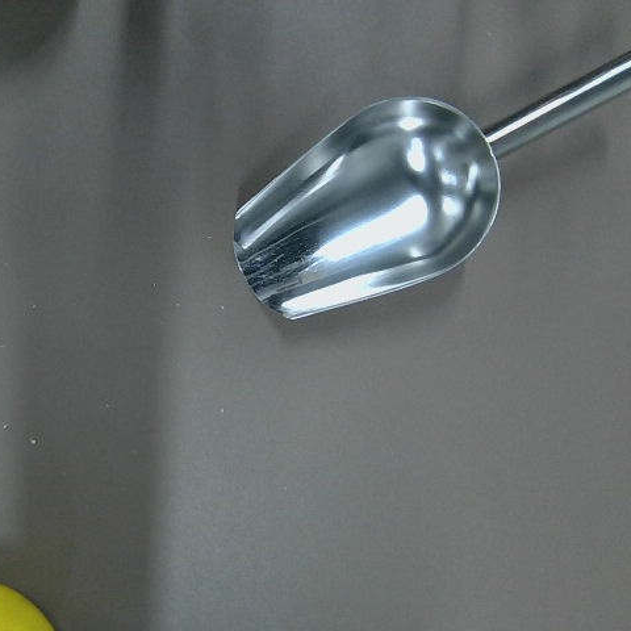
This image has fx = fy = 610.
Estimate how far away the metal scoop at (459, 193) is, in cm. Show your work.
Actual span ≈ 8.3 cm
Edges: (426, 99), (478, 246)
Span in the image = √((478 - 426)² + (246 - 99)²) = 156 px
Distance = focal length · actual span / span in the image = 610 · 8.3 / 156 = 32.5 cm
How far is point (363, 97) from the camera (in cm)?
36.6
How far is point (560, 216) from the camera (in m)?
0.367
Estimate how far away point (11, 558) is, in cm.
38.3
